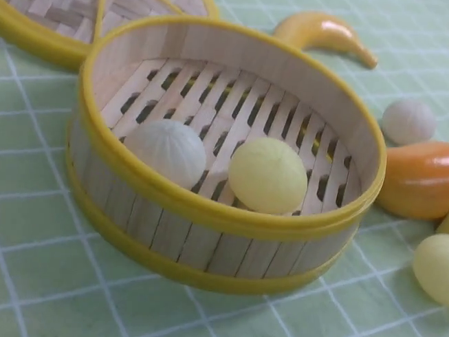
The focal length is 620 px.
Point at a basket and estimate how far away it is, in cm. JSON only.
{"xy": [199, 71], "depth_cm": 50.0}
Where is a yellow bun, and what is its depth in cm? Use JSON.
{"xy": [447, 265], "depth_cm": 43.3}
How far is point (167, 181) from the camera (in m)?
0.34
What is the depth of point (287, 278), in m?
0.39
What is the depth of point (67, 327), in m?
0.33
